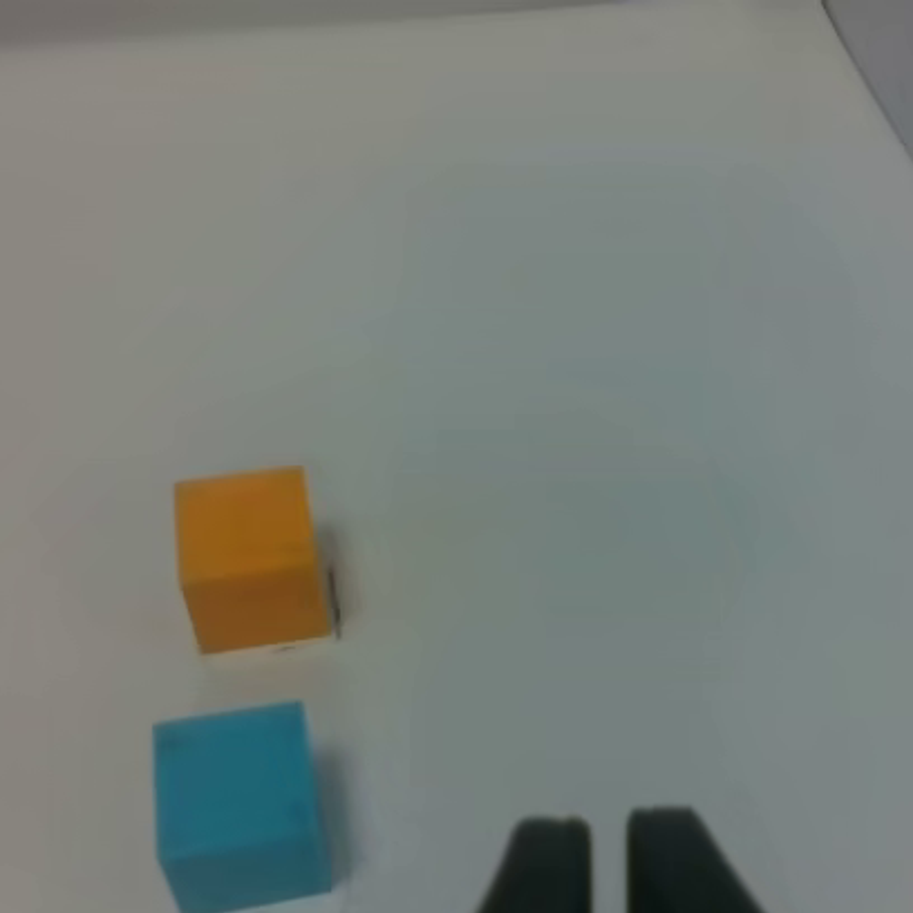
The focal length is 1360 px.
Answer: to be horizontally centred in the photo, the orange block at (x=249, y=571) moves right.
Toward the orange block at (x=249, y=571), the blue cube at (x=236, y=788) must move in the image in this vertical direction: up.
